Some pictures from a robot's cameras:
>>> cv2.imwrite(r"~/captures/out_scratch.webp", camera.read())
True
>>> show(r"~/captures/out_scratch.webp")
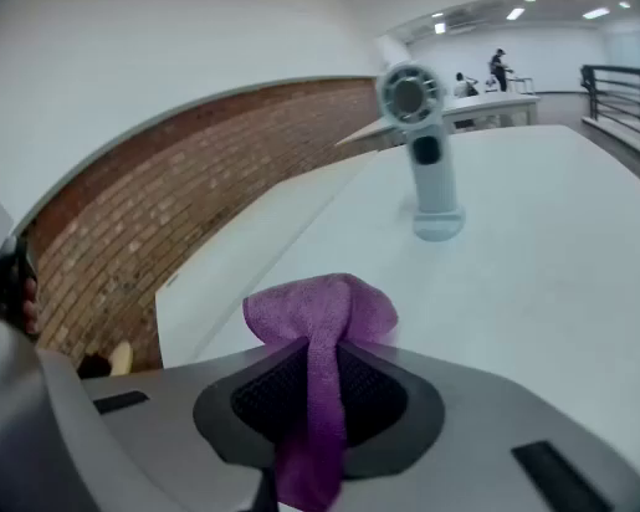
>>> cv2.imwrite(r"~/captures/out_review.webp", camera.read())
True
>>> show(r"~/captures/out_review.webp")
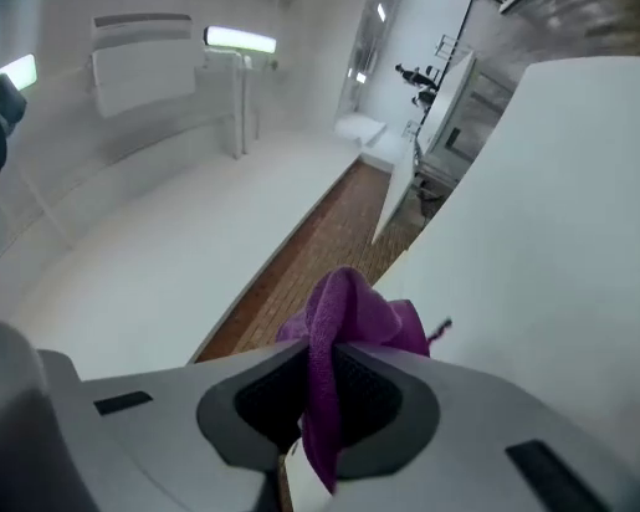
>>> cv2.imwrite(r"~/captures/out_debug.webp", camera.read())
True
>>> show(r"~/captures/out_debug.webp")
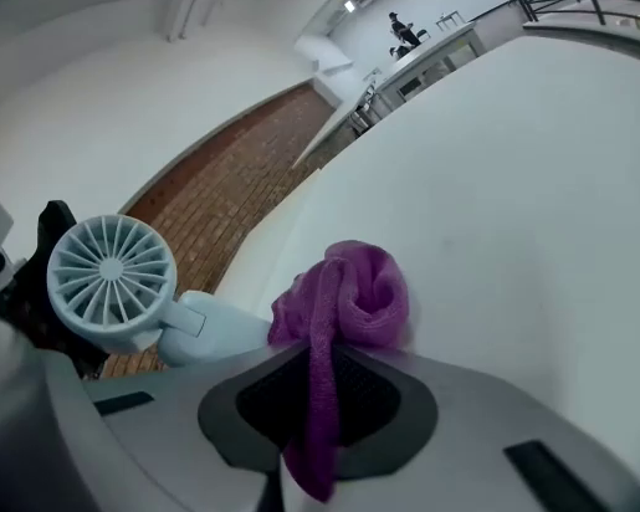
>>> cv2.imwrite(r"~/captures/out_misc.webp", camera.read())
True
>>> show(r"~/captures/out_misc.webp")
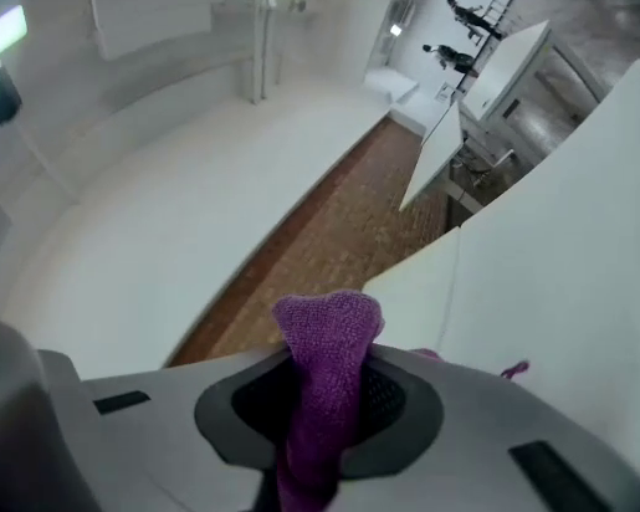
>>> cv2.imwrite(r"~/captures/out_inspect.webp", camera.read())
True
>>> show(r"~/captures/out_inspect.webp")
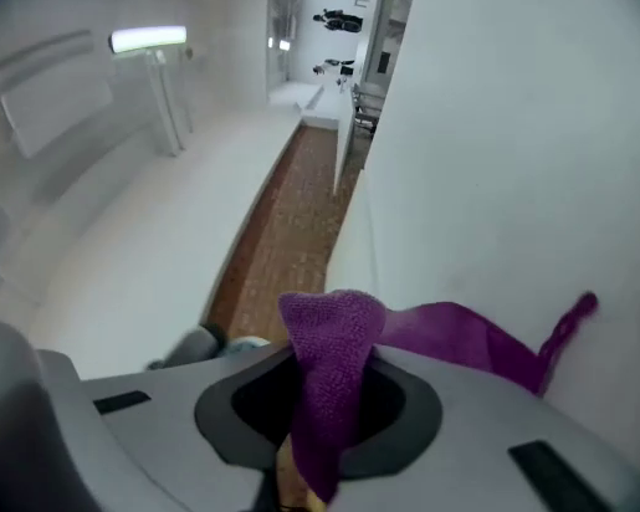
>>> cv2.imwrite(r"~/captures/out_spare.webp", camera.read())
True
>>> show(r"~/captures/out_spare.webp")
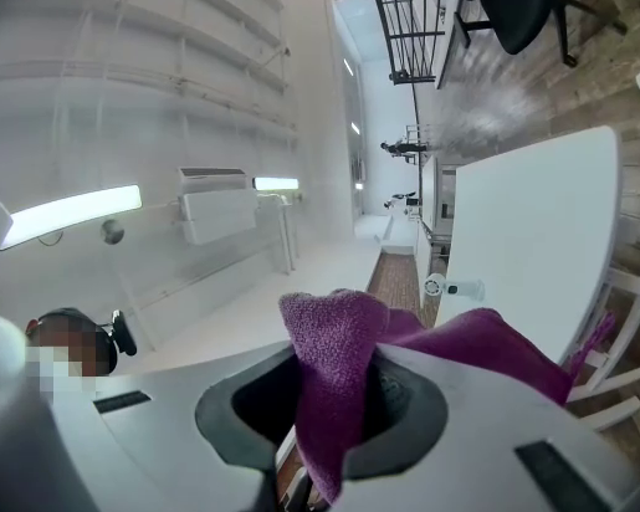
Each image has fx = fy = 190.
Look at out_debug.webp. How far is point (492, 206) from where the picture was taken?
Depth: 10.4 centimetres.
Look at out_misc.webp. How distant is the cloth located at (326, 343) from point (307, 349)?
About 0.9 centimetres, straight-line.
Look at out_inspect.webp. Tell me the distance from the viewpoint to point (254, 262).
It's about 133.4 centimetres away.
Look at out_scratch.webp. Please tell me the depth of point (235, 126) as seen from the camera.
I'd estimate 105.8 centimetres.
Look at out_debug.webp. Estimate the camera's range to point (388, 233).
Close to 17.9 centimetres.
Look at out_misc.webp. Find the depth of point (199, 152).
135.0 centimetres from the camera.
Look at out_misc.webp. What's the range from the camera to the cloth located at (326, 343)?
About 8.0 centimetres.
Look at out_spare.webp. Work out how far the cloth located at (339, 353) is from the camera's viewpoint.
The depth is 7.7 centimetres.
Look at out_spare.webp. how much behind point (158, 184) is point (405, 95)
Something like 235.9 centimetres.
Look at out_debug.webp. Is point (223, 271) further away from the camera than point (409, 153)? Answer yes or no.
yes
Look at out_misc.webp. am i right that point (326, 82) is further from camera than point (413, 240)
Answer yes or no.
yes
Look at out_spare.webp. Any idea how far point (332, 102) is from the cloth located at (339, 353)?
That's roughly 470.4 centimetres.
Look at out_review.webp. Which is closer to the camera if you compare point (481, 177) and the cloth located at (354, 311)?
Going with the cloth located at (354, 311).
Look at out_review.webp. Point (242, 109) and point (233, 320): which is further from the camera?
It's point (242, 109).
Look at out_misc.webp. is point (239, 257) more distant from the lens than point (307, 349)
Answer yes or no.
yes
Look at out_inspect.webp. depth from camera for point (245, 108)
It's roughly 272.9 centimetres from the lens.
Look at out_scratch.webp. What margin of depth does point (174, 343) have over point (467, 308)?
Estimated 14.9 centimetres.
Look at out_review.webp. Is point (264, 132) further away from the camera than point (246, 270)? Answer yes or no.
yes
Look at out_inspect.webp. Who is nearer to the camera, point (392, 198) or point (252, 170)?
It looks like point (392, 198) is nearer.
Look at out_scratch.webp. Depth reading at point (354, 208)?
The camera is 36.1 centimetres from point (354, 208).
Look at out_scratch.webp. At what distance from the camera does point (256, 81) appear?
Approximately 98.6 centimetres.
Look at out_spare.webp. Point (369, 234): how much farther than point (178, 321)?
277.1 centimetres, approximately.
